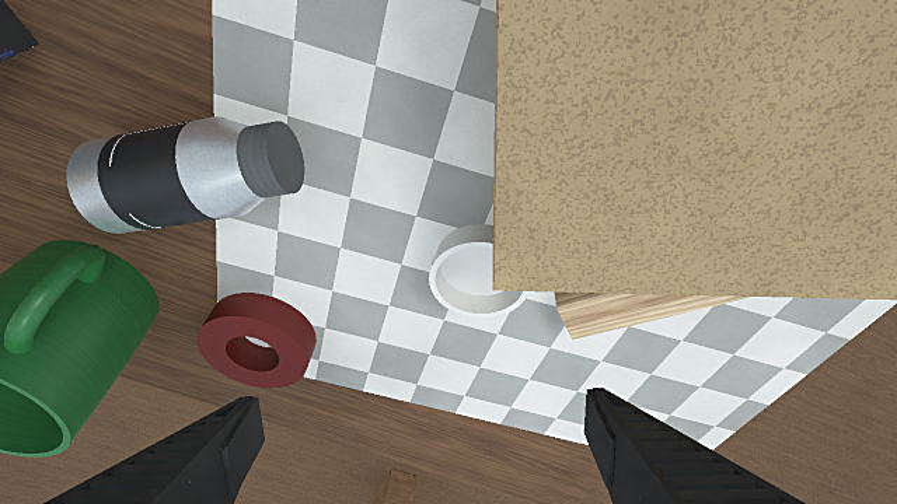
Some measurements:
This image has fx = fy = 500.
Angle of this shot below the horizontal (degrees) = 51
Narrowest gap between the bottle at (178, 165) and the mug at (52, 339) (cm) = 2
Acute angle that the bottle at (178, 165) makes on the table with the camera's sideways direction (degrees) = 12
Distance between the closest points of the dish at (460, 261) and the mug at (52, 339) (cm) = 16
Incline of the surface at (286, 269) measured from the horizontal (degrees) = 0
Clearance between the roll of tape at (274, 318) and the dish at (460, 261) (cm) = 9
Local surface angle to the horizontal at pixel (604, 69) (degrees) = 0
